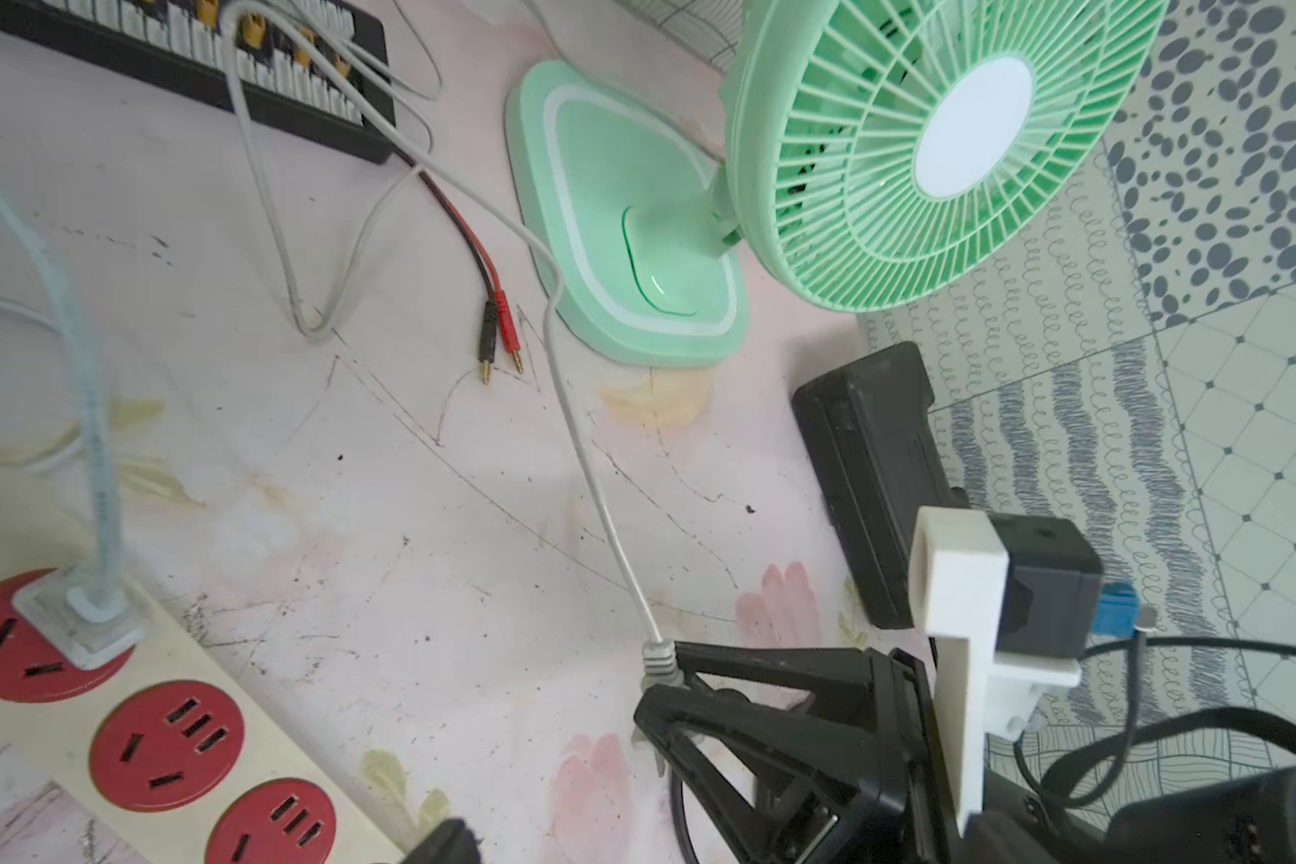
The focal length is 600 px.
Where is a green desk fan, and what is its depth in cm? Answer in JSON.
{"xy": [920, 113], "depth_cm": 26.5}
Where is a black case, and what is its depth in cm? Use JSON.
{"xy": [860, 408], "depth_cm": 52.1}
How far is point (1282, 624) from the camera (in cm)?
53.4
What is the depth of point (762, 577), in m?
0.477
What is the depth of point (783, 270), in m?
0.312
